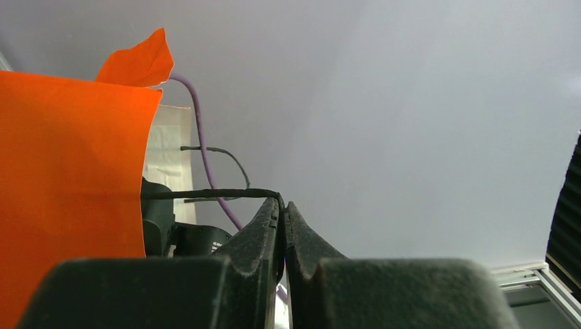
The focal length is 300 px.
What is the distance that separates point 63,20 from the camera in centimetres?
50.4

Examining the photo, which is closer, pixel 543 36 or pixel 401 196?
pixel 543 36

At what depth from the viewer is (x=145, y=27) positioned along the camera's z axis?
1.646 ft

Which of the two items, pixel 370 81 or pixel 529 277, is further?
pixel 529 277

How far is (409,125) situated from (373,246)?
1.012ft

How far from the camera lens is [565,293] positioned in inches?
24.88

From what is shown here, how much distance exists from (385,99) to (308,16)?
0.629 ft

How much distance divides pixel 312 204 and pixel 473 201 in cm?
33.9

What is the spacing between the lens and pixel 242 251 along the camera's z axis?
8.0 cm

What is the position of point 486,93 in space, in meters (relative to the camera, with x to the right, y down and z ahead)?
(0.351, -0.129, 0.512)

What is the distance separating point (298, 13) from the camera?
18.84 inches

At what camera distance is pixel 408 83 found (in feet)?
1.674

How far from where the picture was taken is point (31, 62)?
21.14 inches

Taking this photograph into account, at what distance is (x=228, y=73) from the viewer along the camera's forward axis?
0.526 metres

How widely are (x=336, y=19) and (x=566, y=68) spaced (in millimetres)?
395

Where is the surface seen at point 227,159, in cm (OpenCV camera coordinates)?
(-11.7, -1.6, 60.6)

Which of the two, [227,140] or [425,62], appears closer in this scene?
[425,62]

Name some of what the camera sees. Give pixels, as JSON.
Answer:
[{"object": "orange bag wall", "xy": [68, 178]}]
